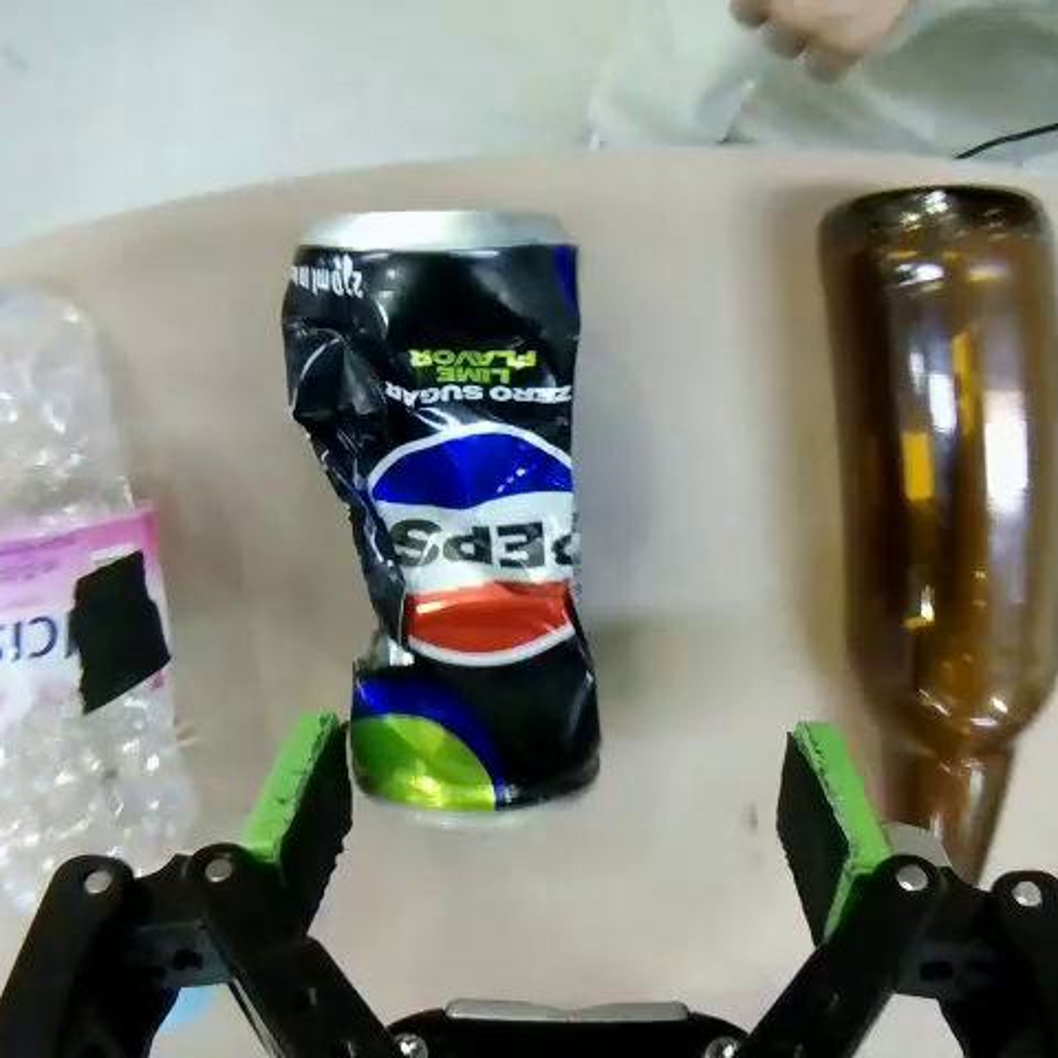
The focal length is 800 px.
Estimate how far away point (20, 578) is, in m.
0.125
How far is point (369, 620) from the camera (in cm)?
17.7
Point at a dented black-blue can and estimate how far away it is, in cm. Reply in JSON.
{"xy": [457, 583], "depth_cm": 13.7}
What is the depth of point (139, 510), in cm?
14.8
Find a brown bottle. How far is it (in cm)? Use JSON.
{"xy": [942, 472], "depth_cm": 13.8}
